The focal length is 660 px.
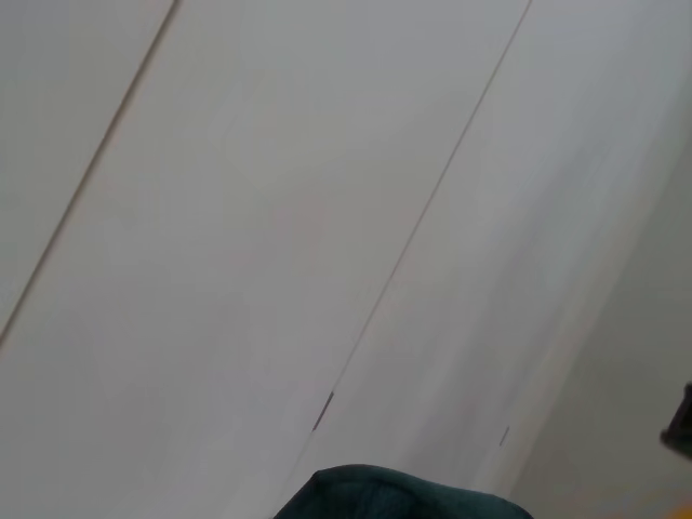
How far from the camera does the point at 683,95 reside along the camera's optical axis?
1.329m

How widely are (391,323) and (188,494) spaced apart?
0.269 meters

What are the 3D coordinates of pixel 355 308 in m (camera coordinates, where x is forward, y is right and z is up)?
(0.622, 0.015, -0.044)

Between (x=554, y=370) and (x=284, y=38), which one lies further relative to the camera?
(x=554, y=370)

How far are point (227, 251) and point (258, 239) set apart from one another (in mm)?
29

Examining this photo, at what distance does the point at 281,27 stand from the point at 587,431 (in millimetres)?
1336

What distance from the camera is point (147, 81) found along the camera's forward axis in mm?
353

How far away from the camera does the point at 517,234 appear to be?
2.907 ft

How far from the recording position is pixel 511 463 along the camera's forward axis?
54.44 inches

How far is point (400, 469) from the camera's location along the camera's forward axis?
88.1 cm

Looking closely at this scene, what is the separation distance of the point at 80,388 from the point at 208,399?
119 millimetres

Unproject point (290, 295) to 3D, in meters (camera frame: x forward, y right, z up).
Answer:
(0.530, -0.039, -0.027)

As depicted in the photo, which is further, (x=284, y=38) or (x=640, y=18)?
(x=640, y=18)

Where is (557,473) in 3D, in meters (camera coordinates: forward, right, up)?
(1.498, 0.492, -0.475)

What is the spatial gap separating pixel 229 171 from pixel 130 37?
4.35 inches

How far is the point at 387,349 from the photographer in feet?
2.336

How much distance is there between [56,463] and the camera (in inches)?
16.02

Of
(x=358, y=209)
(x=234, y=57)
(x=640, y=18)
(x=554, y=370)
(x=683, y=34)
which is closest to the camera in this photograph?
(x=234, y=57)

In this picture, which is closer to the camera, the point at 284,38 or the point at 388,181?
the point at 284,38

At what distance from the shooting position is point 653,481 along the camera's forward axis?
140.8 cm

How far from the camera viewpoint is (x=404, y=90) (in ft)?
1.795

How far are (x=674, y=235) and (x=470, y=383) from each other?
0.808 meters

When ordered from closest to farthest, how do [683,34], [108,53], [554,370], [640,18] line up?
[108,53], [640,18], [683,34], [554,370]
